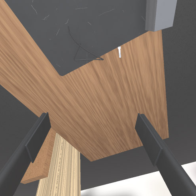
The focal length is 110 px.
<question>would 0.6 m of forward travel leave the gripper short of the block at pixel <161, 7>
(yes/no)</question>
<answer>no</answer>
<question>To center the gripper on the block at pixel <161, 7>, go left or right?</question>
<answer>right</answer>
